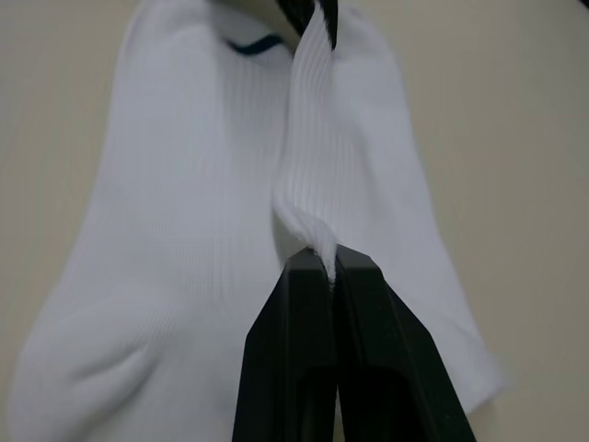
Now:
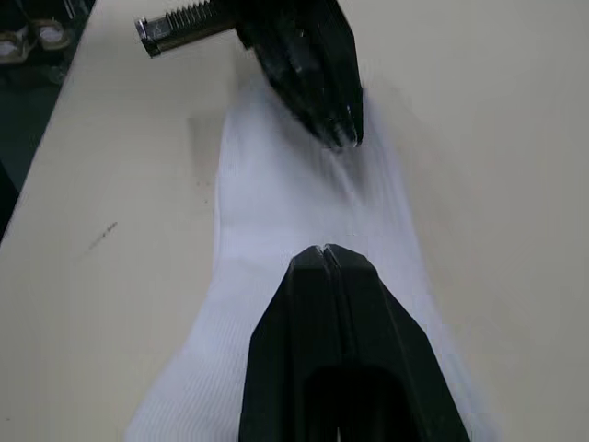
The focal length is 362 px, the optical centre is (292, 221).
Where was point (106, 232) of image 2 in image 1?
out of view
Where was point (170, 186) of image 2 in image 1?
[76, 59]
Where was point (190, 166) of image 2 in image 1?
[102, 45]
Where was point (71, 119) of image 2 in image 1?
out of view
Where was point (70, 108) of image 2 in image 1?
out of view
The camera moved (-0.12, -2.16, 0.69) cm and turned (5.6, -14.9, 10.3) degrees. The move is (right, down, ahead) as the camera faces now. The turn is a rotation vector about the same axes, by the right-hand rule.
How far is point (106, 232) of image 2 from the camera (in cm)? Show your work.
Match in image 1: out of view, so can't triangulate
Estimated depth ≈ 14.7 cm
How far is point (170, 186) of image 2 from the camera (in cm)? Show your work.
Match in image 1: (76, 59)
Lens distortion: small
With the camera's turn undone = (76, 59) rotated by (-5.6, 14.9, -10.3) degrees = (175, 142)
Disparity in y = 142 - 186 = -44 px
Pixels from centre = 142 - 221 = -79 px
Depth = (focal length * move down - pixels from centre * move ahead) / disparity = (362 * (-2.16) - (-79) * 0.69) / (-44) = (-781.92 - (-54.51)) / (-44) = -727.41 / (-44) = 16.5 cm
